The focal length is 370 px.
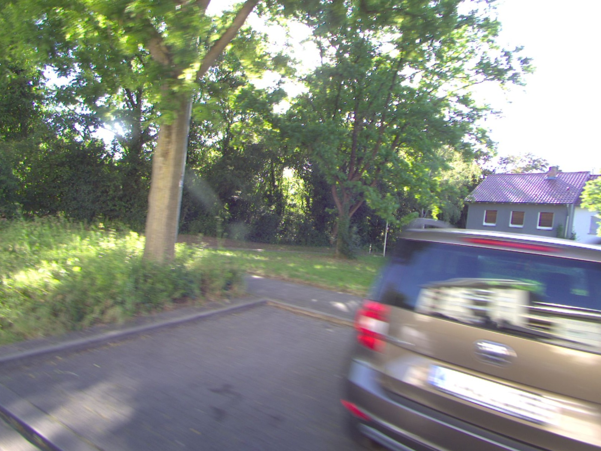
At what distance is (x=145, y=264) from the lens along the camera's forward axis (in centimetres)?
591

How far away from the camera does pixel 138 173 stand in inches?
751

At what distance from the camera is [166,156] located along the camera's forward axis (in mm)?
6342

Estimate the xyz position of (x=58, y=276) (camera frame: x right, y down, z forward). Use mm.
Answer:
(-3557, 727, 5255)

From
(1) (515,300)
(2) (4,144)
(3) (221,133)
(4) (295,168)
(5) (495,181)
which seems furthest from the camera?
(5) (495,181)

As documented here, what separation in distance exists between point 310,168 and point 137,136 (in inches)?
582

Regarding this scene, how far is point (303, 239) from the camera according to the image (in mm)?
29416

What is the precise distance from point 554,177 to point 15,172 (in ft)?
134

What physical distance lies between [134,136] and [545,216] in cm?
3251

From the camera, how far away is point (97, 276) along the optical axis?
4832mm

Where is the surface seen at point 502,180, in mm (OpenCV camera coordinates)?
(20200, -4290, 38484)

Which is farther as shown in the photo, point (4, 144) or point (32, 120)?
point (32, 120)

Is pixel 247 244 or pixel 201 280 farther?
pixel 247 244

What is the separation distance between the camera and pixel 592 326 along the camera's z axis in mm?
1781

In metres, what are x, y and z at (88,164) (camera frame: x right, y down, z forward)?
(-9.69, -2.69, 16.49)

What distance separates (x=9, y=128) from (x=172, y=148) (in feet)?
56.0

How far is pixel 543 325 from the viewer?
10.4 feet

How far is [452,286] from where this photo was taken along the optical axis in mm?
2070

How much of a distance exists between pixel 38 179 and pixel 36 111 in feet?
20.1

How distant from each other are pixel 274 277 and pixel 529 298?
800 cm

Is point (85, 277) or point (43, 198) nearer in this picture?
point (85, 277)

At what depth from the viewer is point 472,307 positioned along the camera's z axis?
11.2 feet

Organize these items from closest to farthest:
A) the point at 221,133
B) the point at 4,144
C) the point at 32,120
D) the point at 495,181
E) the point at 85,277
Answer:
the point at 85,277 < the point at 221,133 < the point at 4,144 < the point at 32,120 < the point at 495,181
